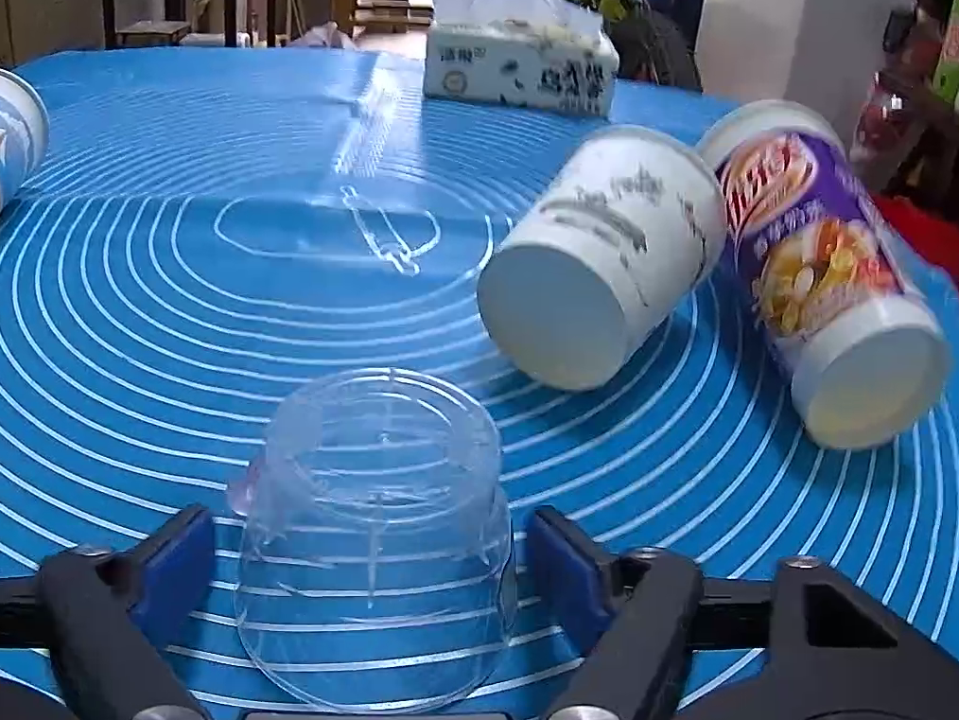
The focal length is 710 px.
Looking at the image, the tissue box at (521,67) is positioned relative to the purple-printed cup at (824,271) in this vertical direction: up.
Toward the tissue box at (521,67), the white paper cup at (601,256) must move in the image in this vertical direction: up.
the tissue box at (521,67) is the destination; in depth from the camera, the purple-printed cup at (824,271) goes farther
Pushing the tissue box at (521,67) to the white paper cup at (601,256) moves it, in depth from the camera, closer
